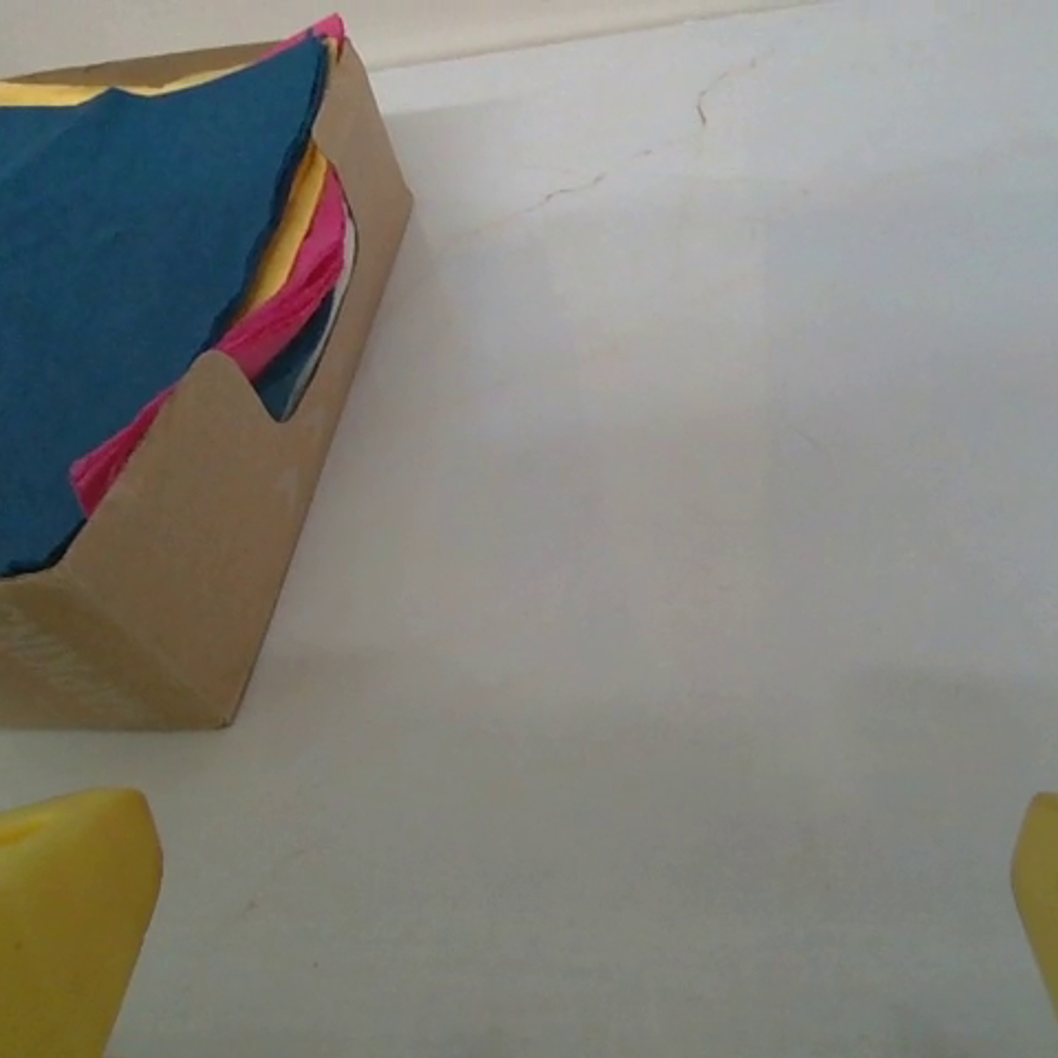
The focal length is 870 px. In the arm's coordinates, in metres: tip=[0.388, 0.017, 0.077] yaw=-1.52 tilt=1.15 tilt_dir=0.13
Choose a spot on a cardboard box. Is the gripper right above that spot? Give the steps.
Cardboard box: at (139, 633)
Where the gripper would land: (645, 972)
Offset right in the picture ≈ -0.089 m
Offset up in the picture ≈ 0.053 m
Picture right, in the arm's axes = (cos(yaw), sin(yaw)) = (cos(-1.52), sin(-1.52)) = (0.051, -0.999)
Picture up, in the arm's axes = (-sin(yaw), cos(yaw)) = (0.999, 0.051)
Move = offset right × picture right + offset up × picture up = -0.089 × (0.051, -0.999) + 0.053 × (0.999, 0.051) = (0.048, 0.092) m
New position = tip + move = (0.388, 0.017) + (0.048, 0.092) = (0.436, 0.109) m
Length of the move = √(0.048² + 0.092²) = 0.104 m
Lined up (within 0.02 m)? 0.104 ≥ 0.02, so no
